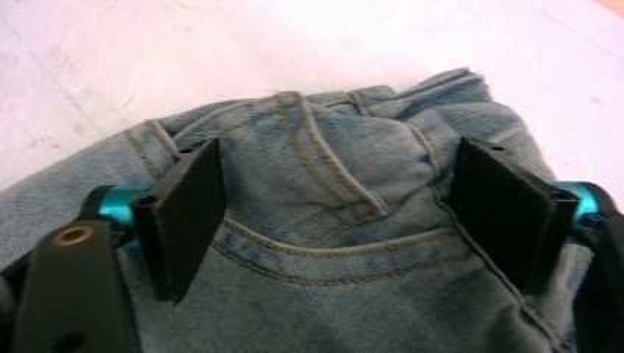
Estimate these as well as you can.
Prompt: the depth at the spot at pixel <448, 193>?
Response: 3.4 inches

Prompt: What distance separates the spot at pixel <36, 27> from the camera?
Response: 5.5 inches

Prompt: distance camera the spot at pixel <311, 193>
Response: 3.4 inches

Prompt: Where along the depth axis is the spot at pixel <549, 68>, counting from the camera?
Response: 5.5 inches

